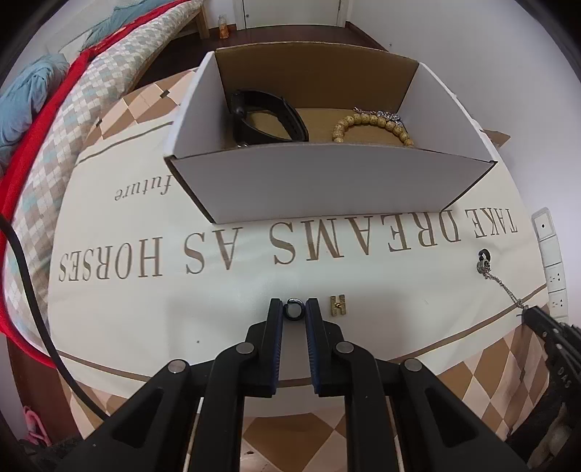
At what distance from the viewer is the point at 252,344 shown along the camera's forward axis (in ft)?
0.266

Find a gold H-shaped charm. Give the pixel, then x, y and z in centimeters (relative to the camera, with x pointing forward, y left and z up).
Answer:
[337,305], at (13.1, -2.8, -3.6)

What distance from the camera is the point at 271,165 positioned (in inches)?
3.60

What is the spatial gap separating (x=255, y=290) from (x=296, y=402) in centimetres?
7.6

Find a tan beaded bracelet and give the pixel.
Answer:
[370, 125]

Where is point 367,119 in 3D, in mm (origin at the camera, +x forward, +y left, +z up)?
(171, -69, 115)

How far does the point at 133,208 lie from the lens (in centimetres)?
14.9

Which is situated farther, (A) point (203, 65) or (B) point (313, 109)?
(B) point (313, 109)

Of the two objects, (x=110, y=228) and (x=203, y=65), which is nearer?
(x=203, y=65)

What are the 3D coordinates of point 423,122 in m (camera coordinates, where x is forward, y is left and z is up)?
(0.148, -0.115, 0.109)

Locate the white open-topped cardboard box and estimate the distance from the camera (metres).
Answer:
(326,188), 0.114 metres

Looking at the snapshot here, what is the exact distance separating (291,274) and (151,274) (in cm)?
9.9

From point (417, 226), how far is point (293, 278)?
0.328 feet

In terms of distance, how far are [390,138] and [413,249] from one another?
0.342 feet

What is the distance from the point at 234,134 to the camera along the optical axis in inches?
6.16

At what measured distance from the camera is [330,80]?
0.152 m

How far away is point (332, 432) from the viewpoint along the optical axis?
10.5 centimetres

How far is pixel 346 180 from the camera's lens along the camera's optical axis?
0.352 ft

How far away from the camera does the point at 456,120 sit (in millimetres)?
108

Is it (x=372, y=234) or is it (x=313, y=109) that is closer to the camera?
(x=372, y=234)

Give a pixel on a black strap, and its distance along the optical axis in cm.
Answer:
[268,119], 17.3 cm

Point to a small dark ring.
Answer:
(293,309)
